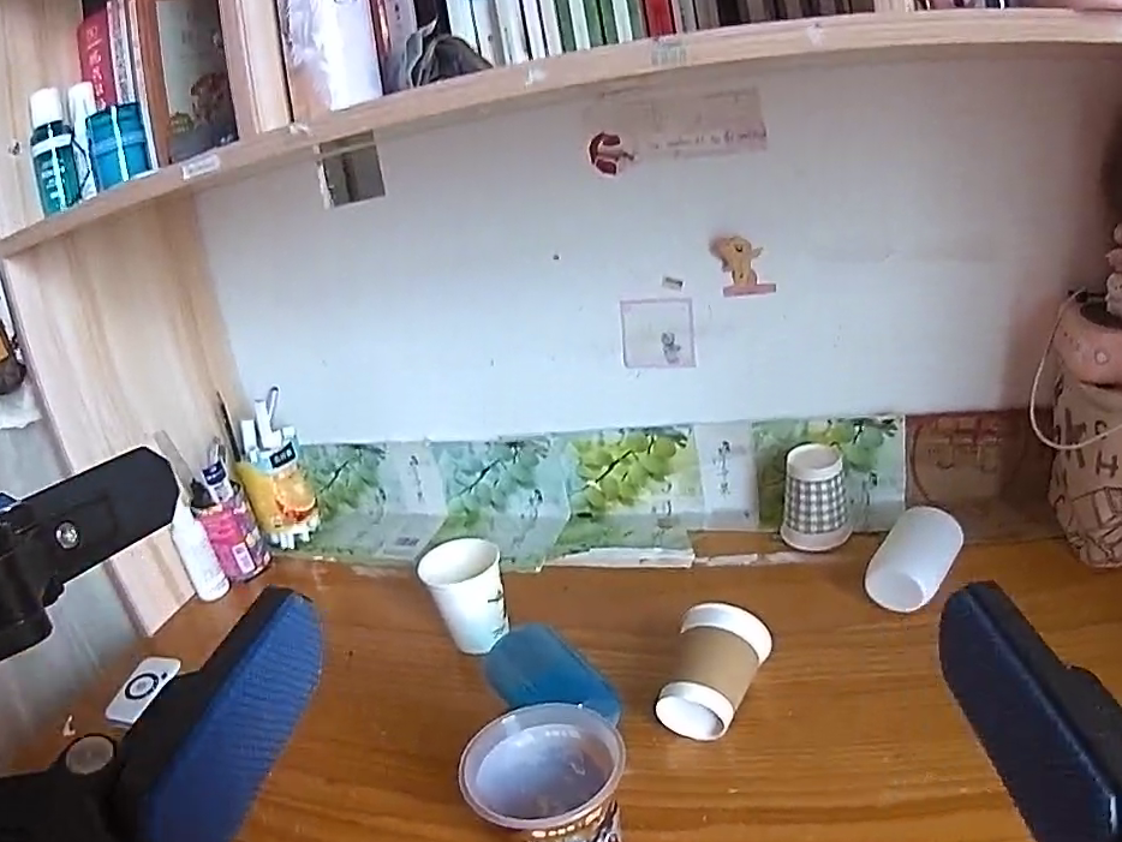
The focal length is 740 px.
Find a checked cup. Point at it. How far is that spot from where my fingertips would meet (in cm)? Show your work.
Where the fingertips would meet: pixel (640, 580), depth ≈ 12.9 cm
Checked cup: pixel (816, 495), depth ≈ 66.4 cm
Ahead = object depth − fingertip depth = 66.4 − 12.9 = 53.5 cm
Right of the fingertips ≈ 16.6 cm
Down from the fingertips ≈ 7.3 cm
Total distance = √(ahead² + right² + down²) = √(53.5² + 16.6² + 7.3²) = 56.5 cm
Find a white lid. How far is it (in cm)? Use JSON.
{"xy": [727, 622], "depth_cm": 50.8}
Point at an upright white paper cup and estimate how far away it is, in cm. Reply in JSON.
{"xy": [464, 591], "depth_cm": 57.9}
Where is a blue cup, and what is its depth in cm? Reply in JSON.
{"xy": [551, 672], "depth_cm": 49.6}
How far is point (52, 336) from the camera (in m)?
0.572
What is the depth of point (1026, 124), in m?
0.572
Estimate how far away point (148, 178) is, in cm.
44.0
